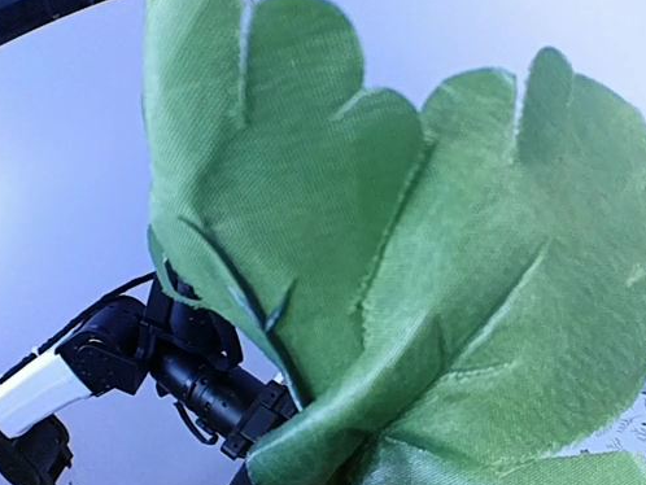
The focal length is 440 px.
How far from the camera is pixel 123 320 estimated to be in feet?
1.120

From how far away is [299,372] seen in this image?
7.5 cm

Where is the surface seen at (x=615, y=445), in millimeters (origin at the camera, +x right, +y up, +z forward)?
(408, -288, 482)

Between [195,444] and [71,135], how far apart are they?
629 mm

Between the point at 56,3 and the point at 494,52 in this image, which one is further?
the point at 56,3

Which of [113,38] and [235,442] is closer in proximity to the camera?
[235,442]

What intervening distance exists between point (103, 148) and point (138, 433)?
20.89 inches

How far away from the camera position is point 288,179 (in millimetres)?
70

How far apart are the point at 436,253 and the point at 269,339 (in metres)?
0.032

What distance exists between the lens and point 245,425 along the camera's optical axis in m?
0.290

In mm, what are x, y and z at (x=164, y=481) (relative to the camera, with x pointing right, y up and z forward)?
(-327, -482, 769)

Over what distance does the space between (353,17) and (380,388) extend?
731 mm

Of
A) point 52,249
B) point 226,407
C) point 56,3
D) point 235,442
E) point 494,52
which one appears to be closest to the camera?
point 235,442

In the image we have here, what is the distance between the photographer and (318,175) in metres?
0.070

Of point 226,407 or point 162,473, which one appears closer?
point 226,407

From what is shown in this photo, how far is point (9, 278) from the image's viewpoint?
0.633 metres

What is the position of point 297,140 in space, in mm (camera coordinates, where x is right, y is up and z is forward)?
(-4, 16, 69)

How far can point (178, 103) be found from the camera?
6.6cm

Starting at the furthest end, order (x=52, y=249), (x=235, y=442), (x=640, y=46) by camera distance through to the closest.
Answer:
(x=52, y=249), (x=640, y=46), (x=235, y=442)

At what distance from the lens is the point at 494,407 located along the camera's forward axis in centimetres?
6.7

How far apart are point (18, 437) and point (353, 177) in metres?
0.517

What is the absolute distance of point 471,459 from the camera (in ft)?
0.221
